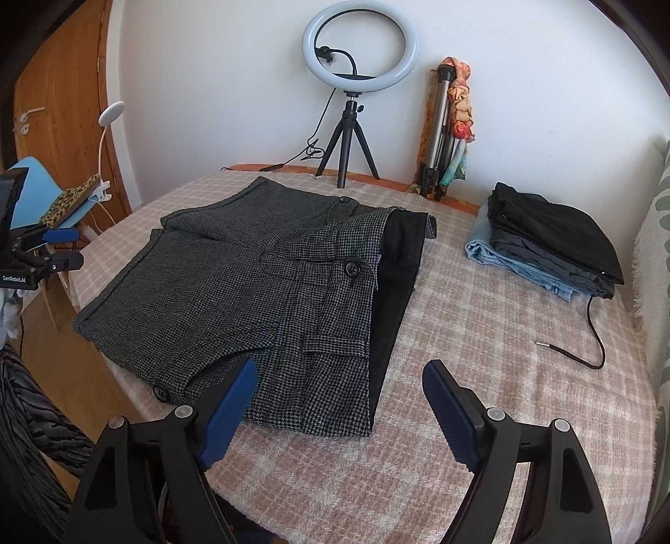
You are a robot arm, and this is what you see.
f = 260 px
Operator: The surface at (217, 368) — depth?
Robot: 18.8 centimetres
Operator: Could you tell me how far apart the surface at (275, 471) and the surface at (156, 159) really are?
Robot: 153.5 centimetres
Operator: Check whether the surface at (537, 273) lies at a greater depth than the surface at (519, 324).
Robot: yes
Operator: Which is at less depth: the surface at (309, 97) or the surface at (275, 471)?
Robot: the surface at (275, 471)
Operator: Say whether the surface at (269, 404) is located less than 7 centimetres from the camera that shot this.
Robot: no
